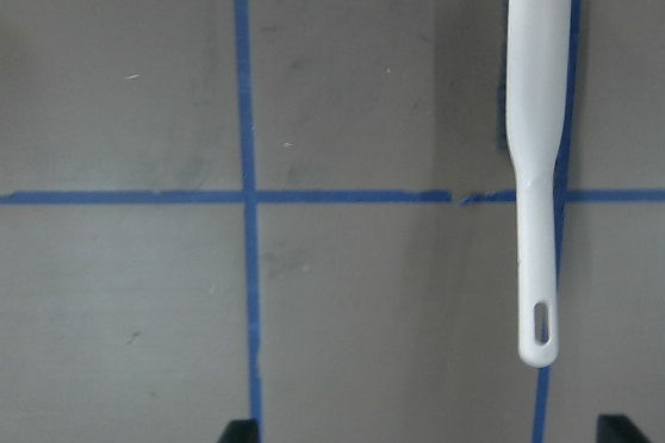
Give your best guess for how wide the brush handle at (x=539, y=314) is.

Approximately 2.4 centimeters

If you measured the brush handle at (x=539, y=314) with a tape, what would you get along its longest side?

Approximately 12.4 centimeters

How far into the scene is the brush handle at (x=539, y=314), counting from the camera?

Approximately 37.1 centimeters

